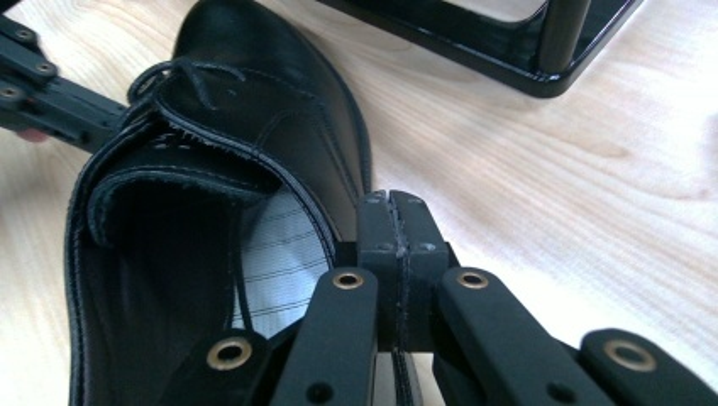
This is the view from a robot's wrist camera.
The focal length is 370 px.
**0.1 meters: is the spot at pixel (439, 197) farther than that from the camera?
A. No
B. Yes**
B

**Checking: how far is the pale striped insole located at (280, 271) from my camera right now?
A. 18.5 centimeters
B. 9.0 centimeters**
A

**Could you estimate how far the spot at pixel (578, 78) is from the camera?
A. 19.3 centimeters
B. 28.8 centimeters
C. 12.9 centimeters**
A

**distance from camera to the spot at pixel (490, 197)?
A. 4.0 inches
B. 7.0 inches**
B

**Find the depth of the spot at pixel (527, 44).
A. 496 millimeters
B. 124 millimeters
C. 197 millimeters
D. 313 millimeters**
C

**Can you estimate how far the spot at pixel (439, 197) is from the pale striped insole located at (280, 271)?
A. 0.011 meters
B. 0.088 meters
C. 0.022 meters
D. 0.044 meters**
B

